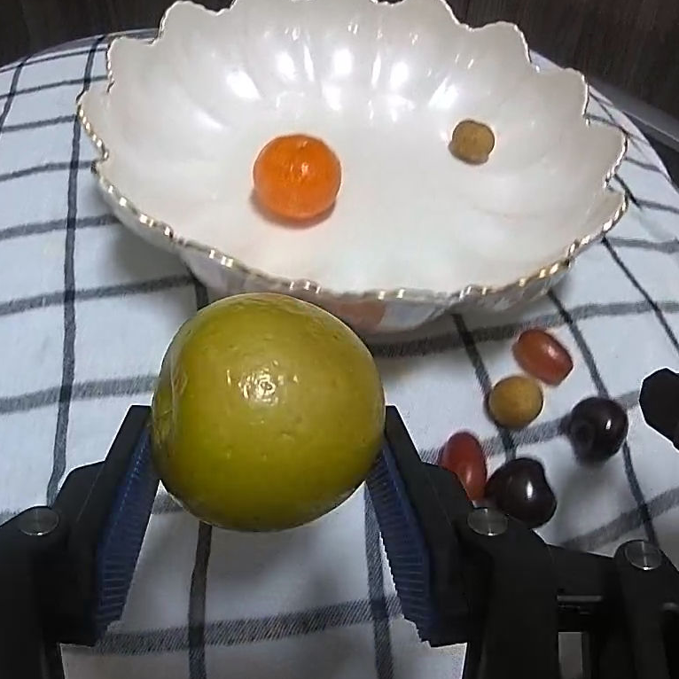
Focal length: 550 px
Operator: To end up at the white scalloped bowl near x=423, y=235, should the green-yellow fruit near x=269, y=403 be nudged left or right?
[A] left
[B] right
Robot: [B]
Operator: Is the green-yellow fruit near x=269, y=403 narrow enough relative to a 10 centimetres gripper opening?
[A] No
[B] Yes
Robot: [B]
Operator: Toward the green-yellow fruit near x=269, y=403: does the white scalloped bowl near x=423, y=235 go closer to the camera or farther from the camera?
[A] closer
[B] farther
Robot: [A]
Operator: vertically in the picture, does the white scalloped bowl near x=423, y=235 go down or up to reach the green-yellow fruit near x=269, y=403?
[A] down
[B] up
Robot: [A]
